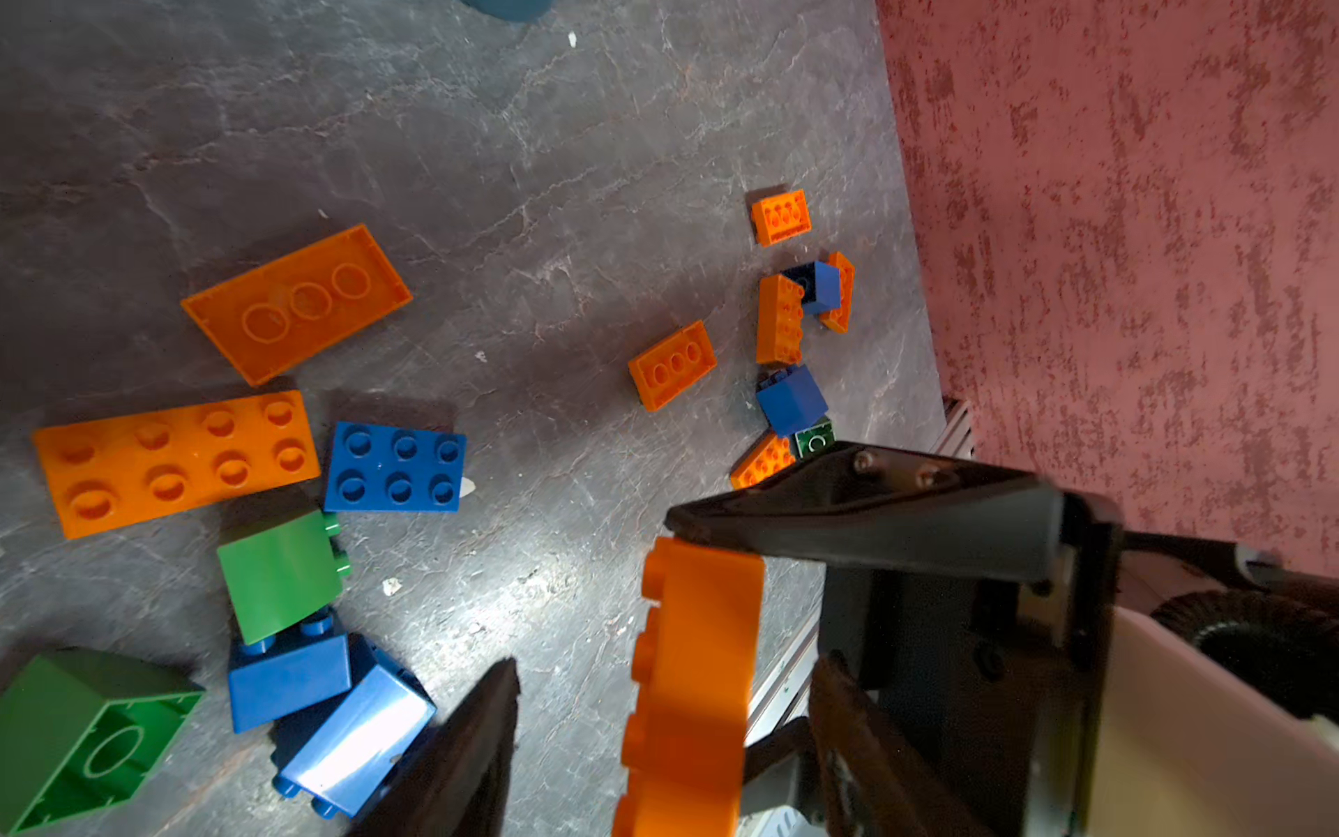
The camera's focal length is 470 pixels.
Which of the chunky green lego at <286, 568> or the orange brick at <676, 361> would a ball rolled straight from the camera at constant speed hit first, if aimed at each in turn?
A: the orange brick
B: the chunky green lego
B: the chunky green lego
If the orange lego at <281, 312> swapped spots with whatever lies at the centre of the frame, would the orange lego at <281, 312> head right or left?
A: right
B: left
A: right
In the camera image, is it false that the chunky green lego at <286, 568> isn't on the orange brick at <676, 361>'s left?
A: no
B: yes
B: yes
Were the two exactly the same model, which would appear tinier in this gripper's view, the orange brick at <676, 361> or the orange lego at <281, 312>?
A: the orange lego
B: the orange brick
B: the orange brick
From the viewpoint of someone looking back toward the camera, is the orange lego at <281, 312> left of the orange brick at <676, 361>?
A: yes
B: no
B: no
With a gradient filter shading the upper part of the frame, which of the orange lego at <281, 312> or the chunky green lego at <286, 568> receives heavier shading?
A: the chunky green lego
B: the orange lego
B: the orange lego
